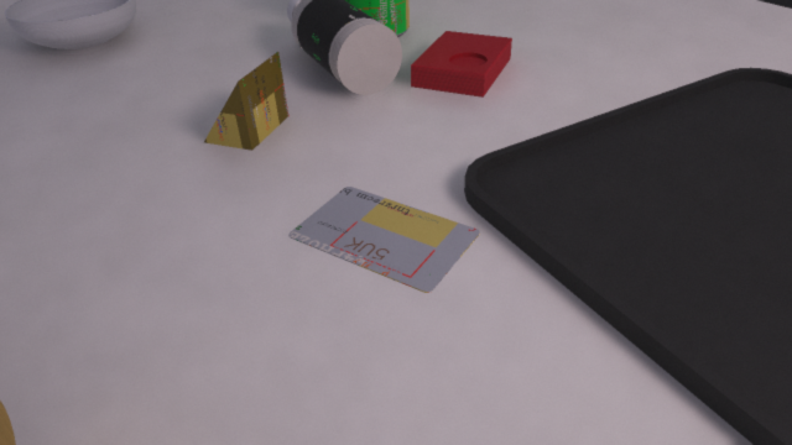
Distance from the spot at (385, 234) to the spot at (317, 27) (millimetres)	212
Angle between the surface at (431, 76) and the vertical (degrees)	0
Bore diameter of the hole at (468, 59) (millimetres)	28
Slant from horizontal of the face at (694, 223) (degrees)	0
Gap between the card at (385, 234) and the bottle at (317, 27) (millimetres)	116
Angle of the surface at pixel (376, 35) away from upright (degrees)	0
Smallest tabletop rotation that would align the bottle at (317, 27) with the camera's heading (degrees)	26
